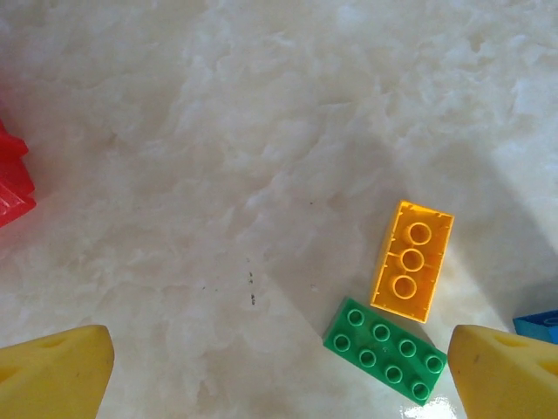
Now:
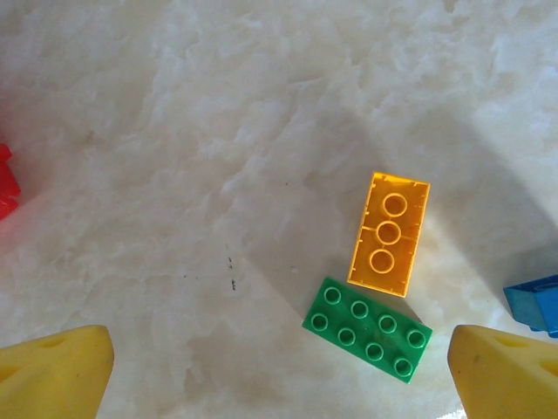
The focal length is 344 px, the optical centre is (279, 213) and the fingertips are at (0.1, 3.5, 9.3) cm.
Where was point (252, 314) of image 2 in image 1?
[270, 330]
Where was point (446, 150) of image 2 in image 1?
[466, 183]
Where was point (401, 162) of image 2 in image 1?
[424, 192]
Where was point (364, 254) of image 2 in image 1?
[388, 279]
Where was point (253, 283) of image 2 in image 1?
[273, 299]
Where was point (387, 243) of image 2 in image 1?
[410, 269]
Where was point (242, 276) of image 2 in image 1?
[262, 291]
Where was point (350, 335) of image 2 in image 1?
[371, 357]
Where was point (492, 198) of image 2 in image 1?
[506, 233]
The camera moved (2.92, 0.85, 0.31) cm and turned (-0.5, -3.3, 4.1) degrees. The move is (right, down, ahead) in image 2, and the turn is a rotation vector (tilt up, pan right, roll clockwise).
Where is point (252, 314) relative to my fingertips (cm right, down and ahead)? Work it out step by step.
Match in image 1: (270, 330)
Lens distortion: small
Corrected for the turn = (270, 330) rotated by (0.5, 3.3, -4.1) degrees = (298, 326)
Disparity in x = 298 - 252 = 46 px
Pixels from centre = 298 - 279 = 19 px
Depth = (focal length * move right - pixels from centre * move ahead) / disparity = (344 * 2.92 - 19 * 0.31) / 46 = (1004.48 - 5.89) / 46 = 998.59 / 46 = 21.7 cm
Right of the camera = (x - centre x) * depth / focal length = (252 - 279) * 21.7 / 344 = -1.7 cm
Down from the camera = (y - centre y) * depth / focal length = (314 - 213) * 21.7 / 344 = 6.4 cm
From the fingertips = (right, down, depth) - fingertips = (-1.7, 6.4, 21.7) - (0.1, 3.5, 9.3) = (-1.8, 2.9, 12.4) cm
If I closed now, would that point be between the fingertips? no
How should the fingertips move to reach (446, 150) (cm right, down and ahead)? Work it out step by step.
Match in image 1: (466, 183)
Lens distortion: small
Corrected for the turn = (466, 183) rotated by (0.5, 3.3, -4.1) degrees = (490, 164)
Disparity in x = 490 - 446 = 44 px
Pixels from centre = 490 - 279 = 211 px
Depth = (focal length * move right - pixels from centre * move ahead) / disparity = (344 * 2.92 - 211 * 0.31) / 44 = (1004.48 - 65.41) / 44 = 939.07 / 44 = 21.3 cm
Right of the camera = (x - centre x) * depth / focal length = (446 - 279) * 21.3 / 344 = 10.3 cm
Down from the camera = (y - centre y) * depth / focal length = (150 - 213) * 21.3 / 344 = -3.9 cm
From the fingertips = (right, down, depth) - fingertips = (10.3, -3.9, 21.3) - (0.1, 3.5, 9.3) = (10.2, -7.4, 12.0) cm
If I closed now, would that point be between the fingertips? no
